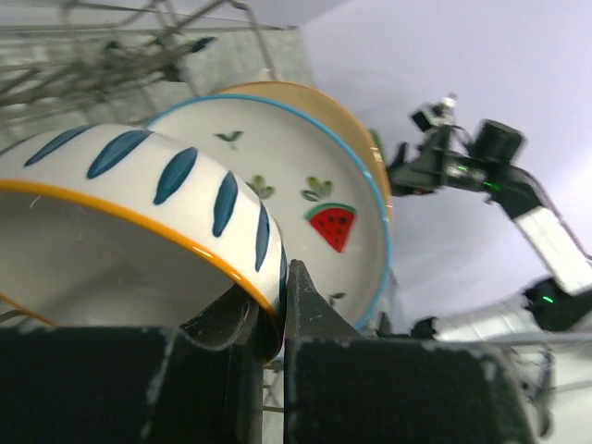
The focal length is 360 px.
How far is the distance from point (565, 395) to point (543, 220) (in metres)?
0.80

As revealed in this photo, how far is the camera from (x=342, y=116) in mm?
256

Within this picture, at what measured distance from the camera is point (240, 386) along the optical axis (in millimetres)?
55

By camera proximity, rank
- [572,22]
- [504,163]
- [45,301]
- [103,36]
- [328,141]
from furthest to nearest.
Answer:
[572,22]
[504,163]
[103,36]
[328,141]
[45,301]

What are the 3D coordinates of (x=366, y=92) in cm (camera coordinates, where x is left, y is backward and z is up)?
(-18.0, -90.1, 32.8)

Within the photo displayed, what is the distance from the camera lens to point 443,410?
1.16 inches

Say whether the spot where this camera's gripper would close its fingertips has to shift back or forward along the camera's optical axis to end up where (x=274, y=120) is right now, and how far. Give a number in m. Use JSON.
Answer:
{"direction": "forward", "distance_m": 0.075}

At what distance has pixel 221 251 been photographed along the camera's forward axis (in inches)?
3.52

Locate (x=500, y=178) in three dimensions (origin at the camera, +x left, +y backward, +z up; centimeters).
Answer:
(-34.6, -60.2, 7.8)

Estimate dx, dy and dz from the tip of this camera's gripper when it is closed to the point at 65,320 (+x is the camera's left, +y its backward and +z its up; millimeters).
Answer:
(90, -1, -23)

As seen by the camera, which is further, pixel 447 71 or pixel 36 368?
pixel 447 71

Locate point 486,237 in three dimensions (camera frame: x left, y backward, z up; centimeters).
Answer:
(-51.7, -97.2, -3.5)

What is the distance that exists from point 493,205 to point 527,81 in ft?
0.99

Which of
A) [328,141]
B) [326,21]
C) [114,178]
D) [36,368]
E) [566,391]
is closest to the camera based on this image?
[36,368]

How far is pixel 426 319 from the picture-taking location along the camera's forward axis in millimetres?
837

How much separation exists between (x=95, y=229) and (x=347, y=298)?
18.0 centimetres

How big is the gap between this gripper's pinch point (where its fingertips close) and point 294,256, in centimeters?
12.0

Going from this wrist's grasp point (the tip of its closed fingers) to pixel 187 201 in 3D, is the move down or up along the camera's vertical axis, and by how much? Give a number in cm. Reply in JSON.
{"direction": "up", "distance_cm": 2.3}

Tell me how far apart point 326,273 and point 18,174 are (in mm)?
211

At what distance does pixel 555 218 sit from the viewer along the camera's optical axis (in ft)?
1.96

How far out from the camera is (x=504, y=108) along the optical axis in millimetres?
819

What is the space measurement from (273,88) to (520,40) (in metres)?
0.75

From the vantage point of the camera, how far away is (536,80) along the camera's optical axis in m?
0.77

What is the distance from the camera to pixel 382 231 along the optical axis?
233mm

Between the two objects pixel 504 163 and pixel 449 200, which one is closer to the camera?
pixel 504 163

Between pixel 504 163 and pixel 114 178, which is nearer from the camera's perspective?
pixel 114 178

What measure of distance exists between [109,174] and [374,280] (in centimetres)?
20.0
